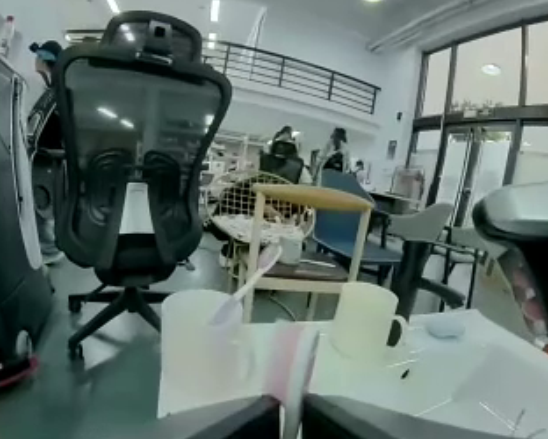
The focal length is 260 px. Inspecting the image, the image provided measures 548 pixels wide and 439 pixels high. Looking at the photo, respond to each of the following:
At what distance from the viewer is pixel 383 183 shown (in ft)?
18.94

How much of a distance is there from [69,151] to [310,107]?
19.517 ft

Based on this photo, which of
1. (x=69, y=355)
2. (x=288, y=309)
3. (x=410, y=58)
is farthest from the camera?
(x=410, y=58)

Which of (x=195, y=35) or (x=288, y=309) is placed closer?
(x=195, y=35)

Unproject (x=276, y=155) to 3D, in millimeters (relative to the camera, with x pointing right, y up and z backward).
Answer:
(27, 719, -2976)

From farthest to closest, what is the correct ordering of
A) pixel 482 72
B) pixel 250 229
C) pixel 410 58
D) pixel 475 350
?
pixel 410 58, pixel 482 72, pixel 250 229, pixel 475 350

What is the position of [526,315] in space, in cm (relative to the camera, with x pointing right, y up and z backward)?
(16.7, -5.7, -12.6)

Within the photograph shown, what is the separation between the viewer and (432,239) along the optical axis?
4.997 feet

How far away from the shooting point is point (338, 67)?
599.2cm

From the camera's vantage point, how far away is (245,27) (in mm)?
5722

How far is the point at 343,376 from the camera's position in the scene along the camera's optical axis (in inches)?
11.88

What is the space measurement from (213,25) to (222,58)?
0.99m

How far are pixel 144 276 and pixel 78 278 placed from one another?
932mm

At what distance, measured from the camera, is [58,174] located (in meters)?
0.84

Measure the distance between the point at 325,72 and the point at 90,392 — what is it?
22.671ft

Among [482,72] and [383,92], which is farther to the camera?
[383,92]

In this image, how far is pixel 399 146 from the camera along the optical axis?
5472mm

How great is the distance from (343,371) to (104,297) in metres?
1.11

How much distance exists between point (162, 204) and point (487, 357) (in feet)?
3.23

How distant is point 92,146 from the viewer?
707mm

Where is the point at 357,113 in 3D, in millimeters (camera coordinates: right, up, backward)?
(1946, 2573, -6085)

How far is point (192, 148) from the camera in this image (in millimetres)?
875

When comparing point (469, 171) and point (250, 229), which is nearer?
point (250, 229)
